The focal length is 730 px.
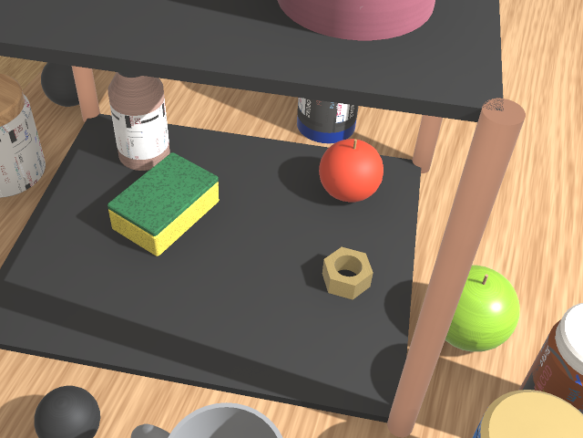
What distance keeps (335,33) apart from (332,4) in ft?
0.05

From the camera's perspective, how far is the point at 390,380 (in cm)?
58.5

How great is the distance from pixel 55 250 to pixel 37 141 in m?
0.12

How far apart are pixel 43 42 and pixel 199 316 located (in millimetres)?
310

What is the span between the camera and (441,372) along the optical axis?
1.974 feet

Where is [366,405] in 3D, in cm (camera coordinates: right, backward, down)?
(5.9, -56.8, 14.5)

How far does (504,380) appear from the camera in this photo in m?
0.60

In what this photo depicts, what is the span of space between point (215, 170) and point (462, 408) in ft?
1.09

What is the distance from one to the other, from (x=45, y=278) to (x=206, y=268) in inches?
5.63

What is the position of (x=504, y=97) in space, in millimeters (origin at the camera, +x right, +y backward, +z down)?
(249, -861, -143)

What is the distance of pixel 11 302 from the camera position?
617mm

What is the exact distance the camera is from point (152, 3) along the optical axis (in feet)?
1.29

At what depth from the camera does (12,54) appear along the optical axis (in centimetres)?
36.7

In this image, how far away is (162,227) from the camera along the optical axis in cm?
64.1

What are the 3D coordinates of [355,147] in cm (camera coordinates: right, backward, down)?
(6.0, -68.5, -6.7)

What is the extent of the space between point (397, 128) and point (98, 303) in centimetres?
38.5

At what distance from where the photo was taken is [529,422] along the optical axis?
1.487 feet

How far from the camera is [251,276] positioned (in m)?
0.65
